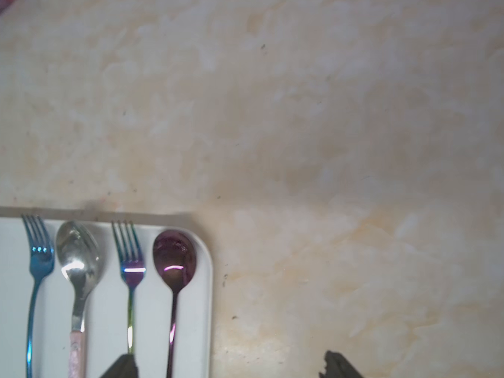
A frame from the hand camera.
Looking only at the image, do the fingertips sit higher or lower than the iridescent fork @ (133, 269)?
In the image, the fingertips appear lower than the iridescent fork @ (133, 269).

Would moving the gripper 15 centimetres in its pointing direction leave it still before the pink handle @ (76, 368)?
no

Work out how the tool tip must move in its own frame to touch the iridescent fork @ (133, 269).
In the end effector's own frame, reaching the iridescent fork @ (133, 269) takes a move of 3.8 inches to the left, 2.3 inches down and 4.5 inches forward.

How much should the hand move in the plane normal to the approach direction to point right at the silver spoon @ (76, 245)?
The sideways and vertical offset from the gripper's axis to the silver spoon @ (76, 245) is 5.6 inches to the left and 1.4 inches down.

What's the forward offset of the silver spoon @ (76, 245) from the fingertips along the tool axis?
Roughly 4.6 inches ahead of the tips.

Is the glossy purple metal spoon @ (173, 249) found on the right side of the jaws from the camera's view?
no

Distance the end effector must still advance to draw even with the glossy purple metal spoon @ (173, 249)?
4.3 inches along the approach axis.

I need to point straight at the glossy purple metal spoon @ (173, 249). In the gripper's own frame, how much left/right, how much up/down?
It's 2.3 inches to the left and 1.3 inches down in the gripper's frame.

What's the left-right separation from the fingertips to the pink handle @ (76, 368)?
Something like 6.0 inches to the left.

